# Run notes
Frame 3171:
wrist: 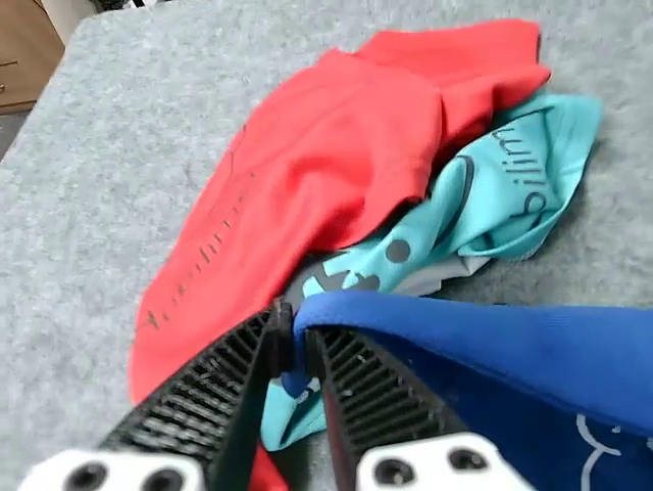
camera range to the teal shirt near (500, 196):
18.5 cm
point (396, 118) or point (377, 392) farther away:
Point (396, 118)
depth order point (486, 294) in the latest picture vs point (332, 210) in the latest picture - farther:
Point (486, 294) in the latest picture
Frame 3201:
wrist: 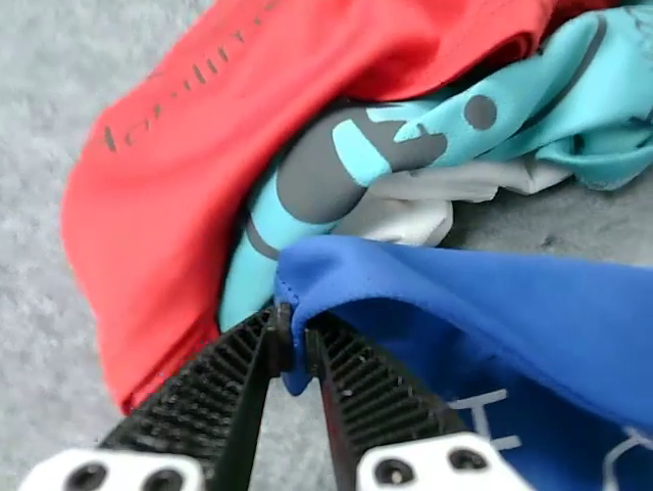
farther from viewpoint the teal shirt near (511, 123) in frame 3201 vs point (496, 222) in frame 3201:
Point (496, 222) in frame 3201
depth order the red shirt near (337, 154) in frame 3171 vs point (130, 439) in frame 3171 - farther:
The red shirt near (337, 154) in frame 3171
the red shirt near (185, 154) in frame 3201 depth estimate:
14.5 cm
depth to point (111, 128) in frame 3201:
17.2 cm
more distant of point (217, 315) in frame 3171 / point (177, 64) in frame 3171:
Point (177, 64) in frame 3171
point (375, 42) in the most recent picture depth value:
13.1 cm
